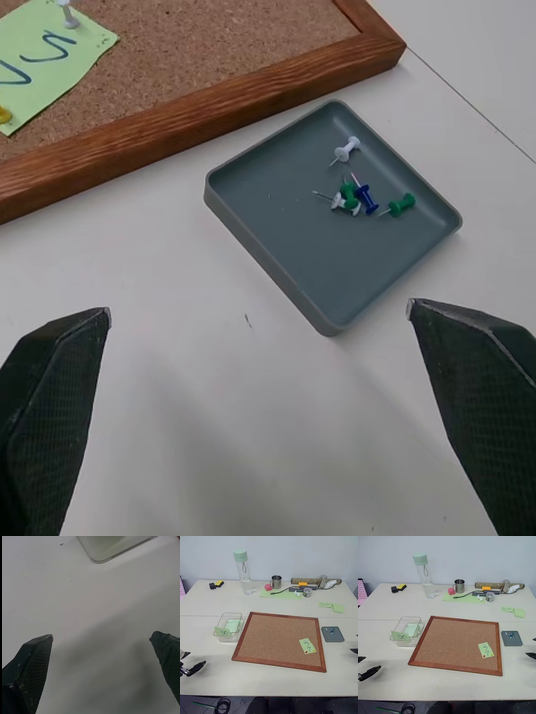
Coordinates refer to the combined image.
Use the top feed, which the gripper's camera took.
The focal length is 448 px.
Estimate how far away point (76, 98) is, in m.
0.204
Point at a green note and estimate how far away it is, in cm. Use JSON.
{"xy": [20, 63], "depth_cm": 20.6}
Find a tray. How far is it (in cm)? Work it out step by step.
Pixel: (281, 245)
Endpoints: (267, 136), (395, 281)
Size in pixels = √((395 − 267)² + (281 − 136)²) = 193 px
True size ≈ 8.9 cm
Distance = focal length × true size ÷ size in pixels = 448 × 8.9 ÷ 193 = 20.7 cm
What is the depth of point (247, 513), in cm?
15.8
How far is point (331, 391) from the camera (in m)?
0.180
